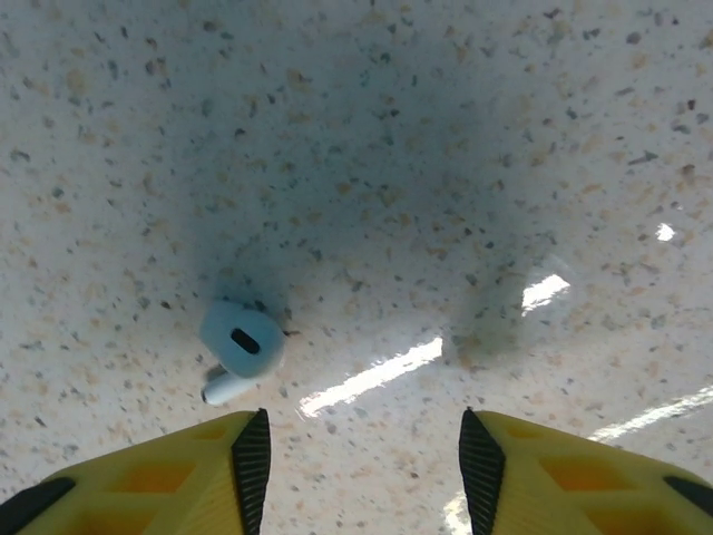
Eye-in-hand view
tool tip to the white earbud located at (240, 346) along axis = 0.5 in
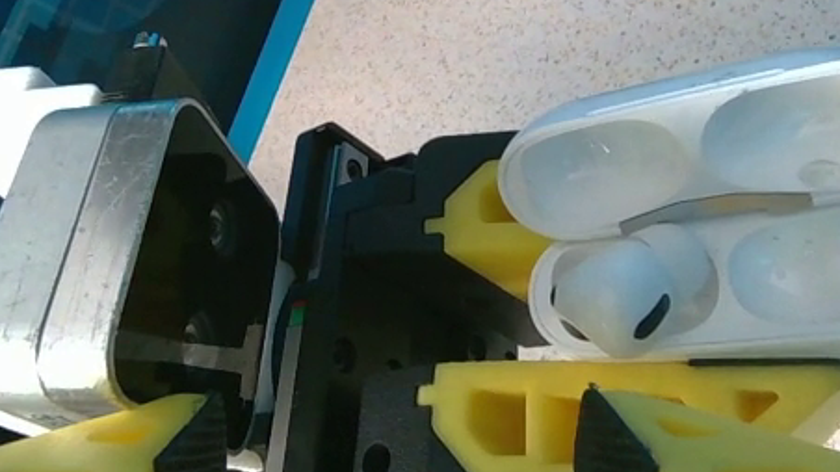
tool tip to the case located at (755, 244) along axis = 0.8 in
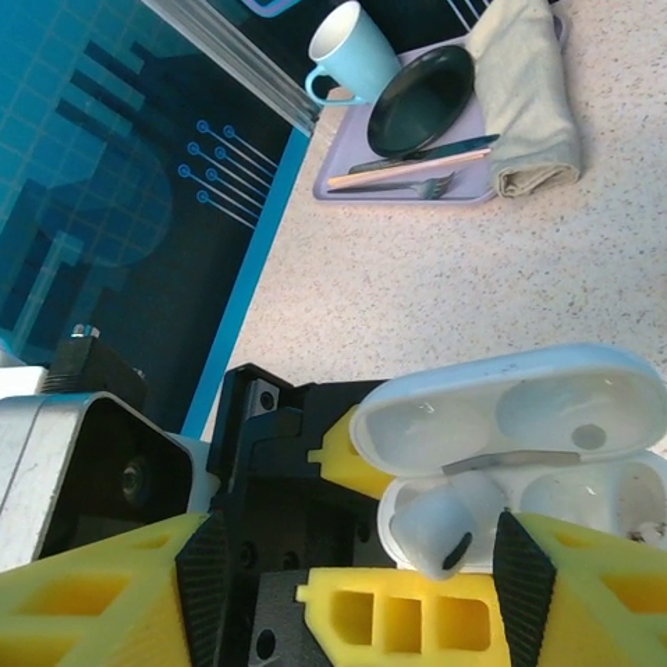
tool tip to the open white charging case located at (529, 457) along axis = 0.6 in
